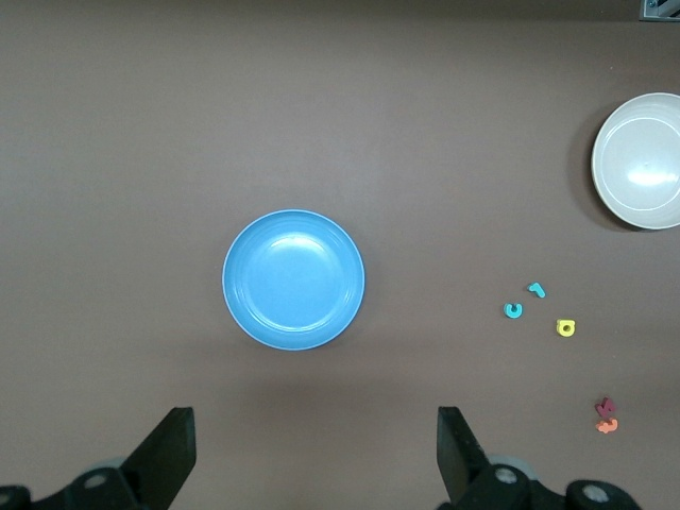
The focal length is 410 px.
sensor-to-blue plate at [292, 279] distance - 59 cm
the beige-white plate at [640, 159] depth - 62 cm
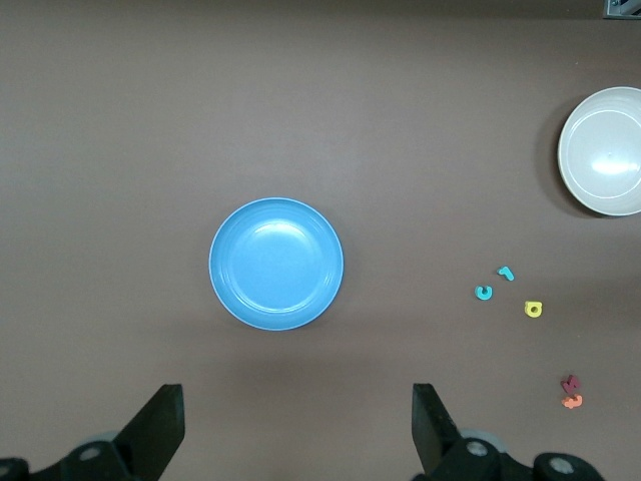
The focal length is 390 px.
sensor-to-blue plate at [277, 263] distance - 59 cm
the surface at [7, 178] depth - 57 cm
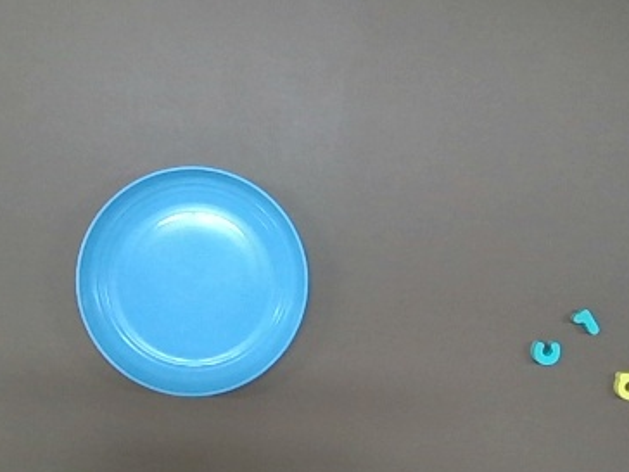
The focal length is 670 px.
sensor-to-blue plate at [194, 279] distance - 59 cm
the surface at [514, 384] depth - 63 cm
